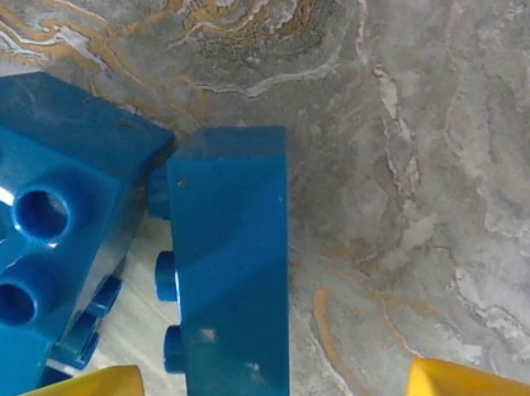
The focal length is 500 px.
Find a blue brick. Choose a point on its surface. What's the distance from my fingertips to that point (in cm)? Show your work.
Where the fingertips would meet: pixel (276, 387), depth: about 9.3 cm
Blue brick: pixel (225, 270), depth: about 8.3 cm
Ahead = object depth - fingertip depth = 8.3 - 9.3 = -1.0 cm
Right of the fingertips: about -0.9 cm
Down from the fingertips: about -2.4 cm
Distance = sqrt(ahead^2 + right^2 + down^2) = sqrt((-1.0)^2 + (-0.9)^2 + (-2.4)^2) = 2.8 cm
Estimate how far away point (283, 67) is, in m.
0.104
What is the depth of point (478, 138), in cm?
10.7
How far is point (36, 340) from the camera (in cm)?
8.9
